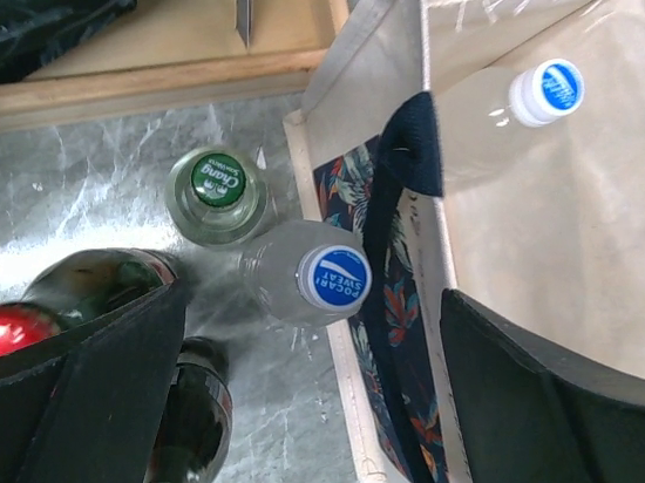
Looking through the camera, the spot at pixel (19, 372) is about 8cm away.
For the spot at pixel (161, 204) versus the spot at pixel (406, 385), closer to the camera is the spot at pixel (406, 385).
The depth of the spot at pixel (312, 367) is 41cm.
